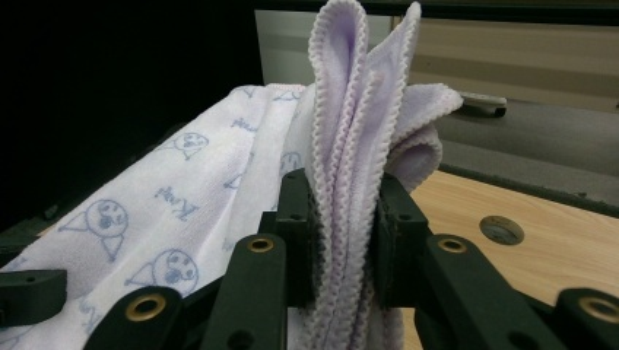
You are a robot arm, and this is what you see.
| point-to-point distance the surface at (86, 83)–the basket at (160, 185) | no basket visible |
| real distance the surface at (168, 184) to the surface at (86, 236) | 4.2cm |
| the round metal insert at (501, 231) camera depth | 39.3cm |
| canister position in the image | canister not found |
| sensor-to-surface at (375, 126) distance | 9.5cm |
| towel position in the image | (349, 181) |
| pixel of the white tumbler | no white tumbler in this image |
